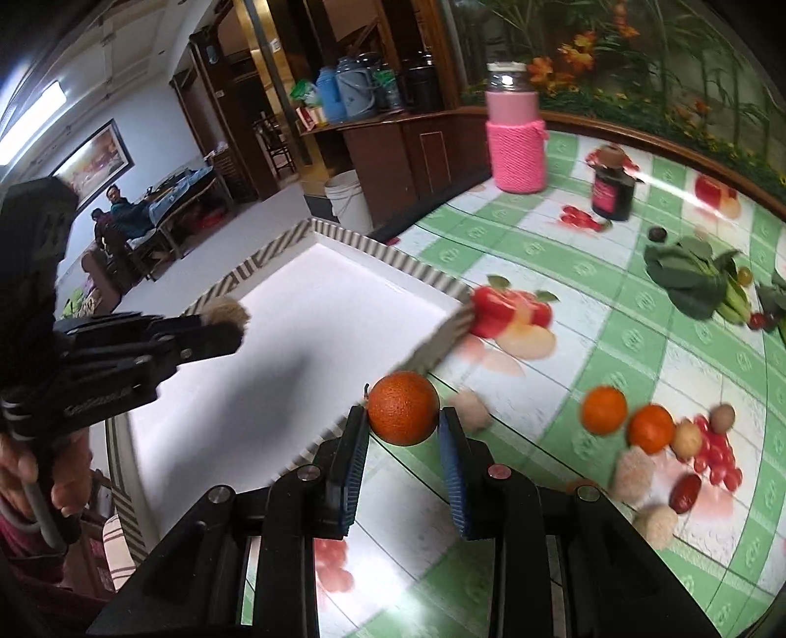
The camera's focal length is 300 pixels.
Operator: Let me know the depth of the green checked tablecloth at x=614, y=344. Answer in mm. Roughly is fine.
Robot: 188 millimetres
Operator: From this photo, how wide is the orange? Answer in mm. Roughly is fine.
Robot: 29 millimetres
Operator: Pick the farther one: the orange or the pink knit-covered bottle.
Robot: The pink knit-covered bottle
